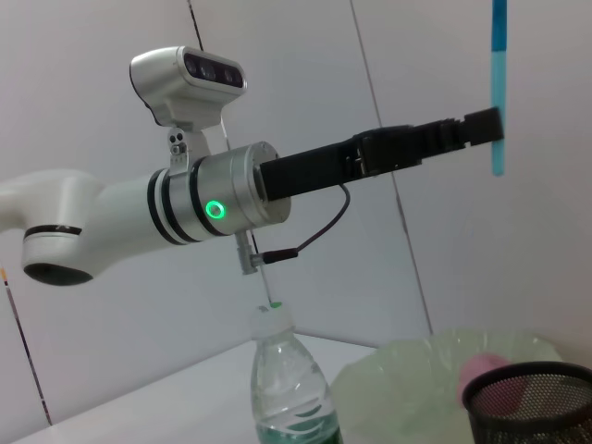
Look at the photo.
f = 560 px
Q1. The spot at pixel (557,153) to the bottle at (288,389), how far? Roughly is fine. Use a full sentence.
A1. distance from the spot at pixel (557,153) to the bottle at (288,389) is roughly 320 mm

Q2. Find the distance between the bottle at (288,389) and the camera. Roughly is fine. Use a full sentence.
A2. The depth of the bottle at (288,389) is 399 mm.

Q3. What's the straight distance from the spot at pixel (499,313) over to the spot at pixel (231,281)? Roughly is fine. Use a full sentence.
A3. Measured point to point, the spot at pixel (499,313) and the spot at pixel (231,281) are 528 mm apart.

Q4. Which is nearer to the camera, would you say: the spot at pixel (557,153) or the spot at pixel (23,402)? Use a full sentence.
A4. When the spot at pixel (557,153) and the spot at pixel (23,402) are compared by distance to the camera, the closer is the spot at pixel (557,153).

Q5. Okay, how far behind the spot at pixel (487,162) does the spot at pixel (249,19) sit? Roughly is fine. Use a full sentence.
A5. Relative to the spot at pixel (487,162), the spot at pixel (249,19) is further back by 279 mm.

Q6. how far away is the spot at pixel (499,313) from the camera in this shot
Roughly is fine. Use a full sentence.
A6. The picture puts the spot at pixel (499,313) at a depth of 613 mm.

